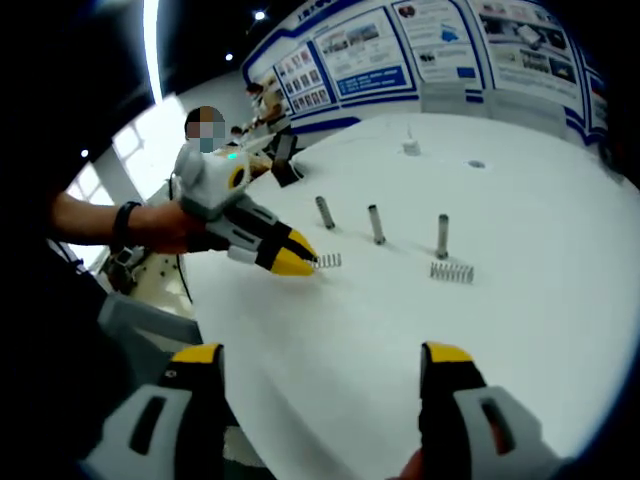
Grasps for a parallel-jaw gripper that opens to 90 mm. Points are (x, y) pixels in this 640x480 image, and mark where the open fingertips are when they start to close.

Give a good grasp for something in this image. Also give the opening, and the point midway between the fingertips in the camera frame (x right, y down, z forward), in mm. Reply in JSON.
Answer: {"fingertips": [[419, 270], [483, 275]], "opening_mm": 78, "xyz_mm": [142, 29, 201]}

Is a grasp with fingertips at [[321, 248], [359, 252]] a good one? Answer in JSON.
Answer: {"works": false, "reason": "misses"}

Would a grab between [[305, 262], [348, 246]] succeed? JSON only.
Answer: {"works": false, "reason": "misses"}

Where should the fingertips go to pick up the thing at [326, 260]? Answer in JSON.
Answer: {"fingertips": [[308, 275], [353, 258]]}

